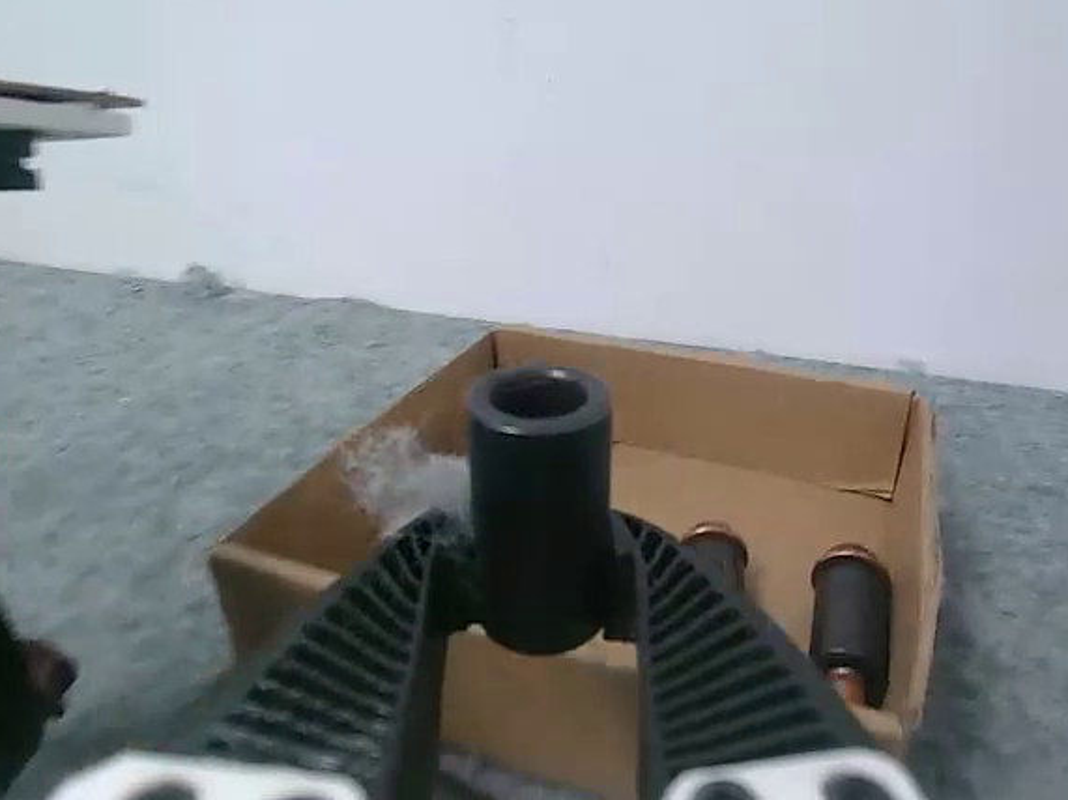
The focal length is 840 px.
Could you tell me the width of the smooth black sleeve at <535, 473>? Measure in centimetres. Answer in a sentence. A grasp on the smooth black sleeve at <535, 473> requires a jaw opening of about 1.8 cm.
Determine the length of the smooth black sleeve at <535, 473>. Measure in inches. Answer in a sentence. The maximum extent of the smooth black sleeve at <535, 473> is roughly 1.5 in.
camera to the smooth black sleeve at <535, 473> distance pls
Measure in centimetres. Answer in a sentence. The distance from the camera to the smooth black sleeve at <535, 473> is 10.5 cm.
